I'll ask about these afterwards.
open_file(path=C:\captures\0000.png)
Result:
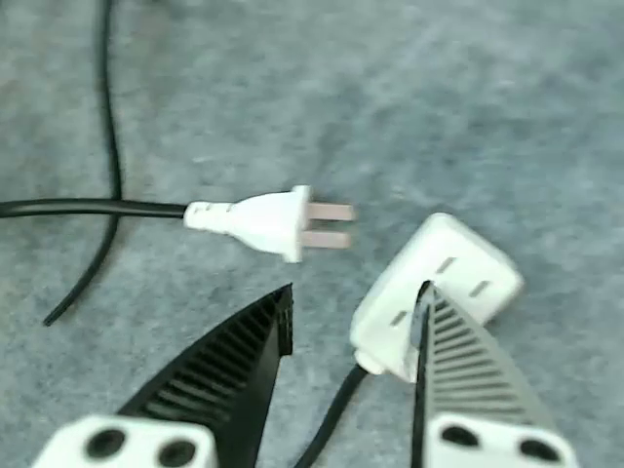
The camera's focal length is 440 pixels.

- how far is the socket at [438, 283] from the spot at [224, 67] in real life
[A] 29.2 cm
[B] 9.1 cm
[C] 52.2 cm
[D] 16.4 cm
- [B] 9.1 cm
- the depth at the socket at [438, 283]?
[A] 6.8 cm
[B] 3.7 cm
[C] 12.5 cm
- [C] 12.5 cm
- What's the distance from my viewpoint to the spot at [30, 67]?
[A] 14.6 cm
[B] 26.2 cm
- [A] 14.6 cm
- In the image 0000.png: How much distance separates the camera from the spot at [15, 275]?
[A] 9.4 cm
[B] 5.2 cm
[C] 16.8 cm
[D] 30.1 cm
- [C] 16.8 cm
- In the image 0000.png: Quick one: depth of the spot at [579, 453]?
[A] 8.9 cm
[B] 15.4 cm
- [B] 15.4 cm
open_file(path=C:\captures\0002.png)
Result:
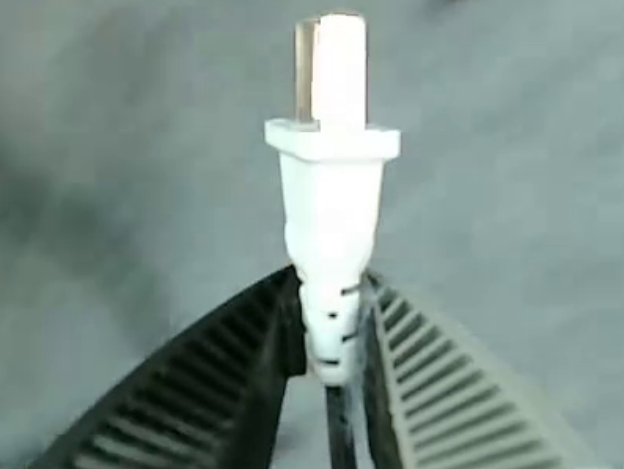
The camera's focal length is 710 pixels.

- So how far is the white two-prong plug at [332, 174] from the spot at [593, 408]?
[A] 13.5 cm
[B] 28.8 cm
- [A] 13.5 cm
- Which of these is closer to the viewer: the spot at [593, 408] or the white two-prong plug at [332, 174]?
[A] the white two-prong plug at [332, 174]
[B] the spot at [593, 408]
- [A] the white two-prong plug at [332, 174]
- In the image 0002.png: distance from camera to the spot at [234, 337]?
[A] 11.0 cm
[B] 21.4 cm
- [A] 11.0 cm
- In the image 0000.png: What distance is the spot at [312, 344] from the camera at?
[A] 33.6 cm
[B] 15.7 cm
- [B] 15.7 cm
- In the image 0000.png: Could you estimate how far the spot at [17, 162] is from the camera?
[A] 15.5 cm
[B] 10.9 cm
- [A] 15.5 cm
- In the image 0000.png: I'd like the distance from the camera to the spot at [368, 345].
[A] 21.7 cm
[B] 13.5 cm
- [B] 13.5 cm
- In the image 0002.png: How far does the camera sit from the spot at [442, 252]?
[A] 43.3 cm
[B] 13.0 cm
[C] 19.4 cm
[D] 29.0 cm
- [C] 19.4 cm
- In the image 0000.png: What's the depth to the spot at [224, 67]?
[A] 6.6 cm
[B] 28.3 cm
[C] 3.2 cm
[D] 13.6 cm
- [D] 13.6 cm
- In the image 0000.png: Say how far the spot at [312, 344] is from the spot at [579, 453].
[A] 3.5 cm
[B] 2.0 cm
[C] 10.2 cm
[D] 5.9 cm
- [C] 10.2 cm
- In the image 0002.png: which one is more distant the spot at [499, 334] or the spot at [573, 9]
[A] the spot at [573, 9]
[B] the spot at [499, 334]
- [B] the spot at [499, 334]
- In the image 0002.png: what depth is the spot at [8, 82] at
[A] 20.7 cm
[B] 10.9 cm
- [A] 20.7 cm
